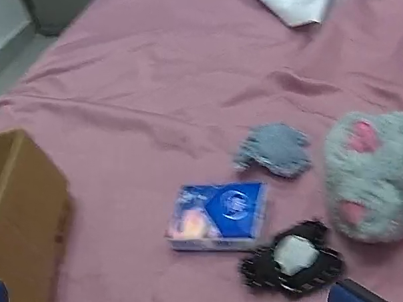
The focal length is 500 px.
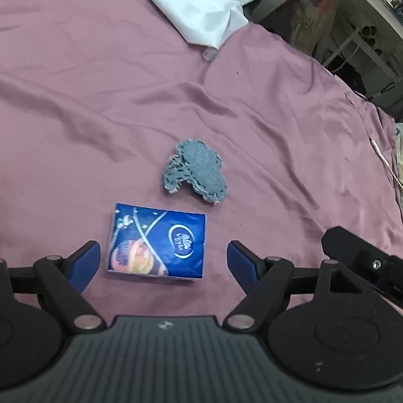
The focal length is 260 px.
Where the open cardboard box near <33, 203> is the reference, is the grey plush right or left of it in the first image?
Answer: Right.
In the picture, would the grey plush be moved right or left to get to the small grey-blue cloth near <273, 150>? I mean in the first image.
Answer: Left.
